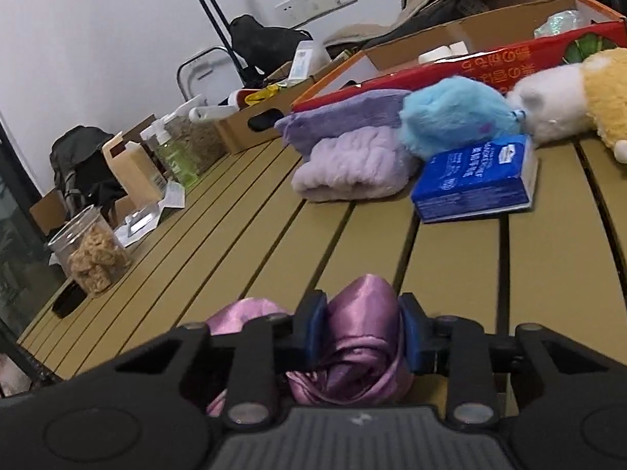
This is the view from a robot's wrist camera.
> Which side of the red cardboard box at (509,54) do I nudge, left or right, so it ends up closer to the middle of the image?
right
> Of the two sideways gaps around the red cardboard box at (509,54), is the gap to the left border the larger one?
yes
